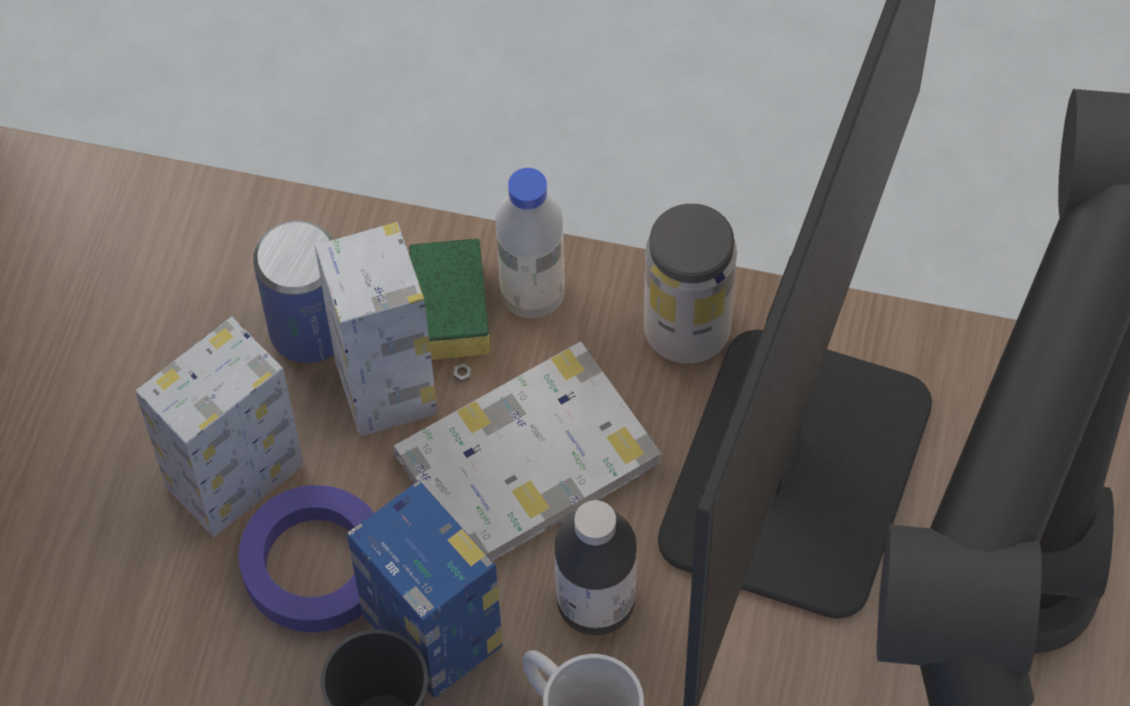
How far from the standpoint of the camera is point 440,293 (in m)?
2.264

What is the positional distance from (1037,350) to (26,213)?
985 millimetres

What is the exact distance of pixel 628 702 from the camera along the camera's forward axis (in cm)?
209.3

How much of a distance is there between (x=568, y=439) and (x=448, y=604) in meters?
0.249

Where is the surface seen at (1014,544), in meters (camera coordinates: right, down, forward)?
(0.268, 0.114, 1.677)

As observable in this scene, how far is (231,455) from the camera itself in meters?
2.128

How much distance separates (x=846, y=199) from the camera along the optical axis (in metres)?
1.896

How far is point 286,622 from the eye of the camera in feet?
7.083

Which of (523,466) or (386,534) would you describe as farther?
(523,466)

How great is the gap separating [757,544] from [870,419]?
0.468 ft

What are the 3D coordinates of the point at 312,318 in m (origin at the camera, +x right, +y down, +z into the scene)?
(-0.198, -0.027, 2.210)

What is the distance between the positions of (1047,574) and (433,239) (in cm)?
59.4

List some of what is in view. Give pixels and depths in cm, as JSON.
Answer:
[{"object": "jar", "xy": [689, 283], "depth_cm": 216.1}, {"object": "sponge", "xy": [453, 296], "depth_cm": 226.2}]

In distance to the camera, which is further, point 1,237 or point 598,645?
point 1,237

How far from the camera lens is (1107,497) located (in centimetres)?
206.6

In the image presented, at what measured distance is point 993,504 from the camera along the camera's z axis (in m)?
1.679

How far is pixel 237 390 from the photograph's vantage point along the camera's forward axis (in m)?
2.080

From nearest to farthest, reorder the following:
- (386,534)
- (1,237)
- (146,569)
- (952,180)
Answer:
(386,534)
(146,569)
(1,237)
(952,180)
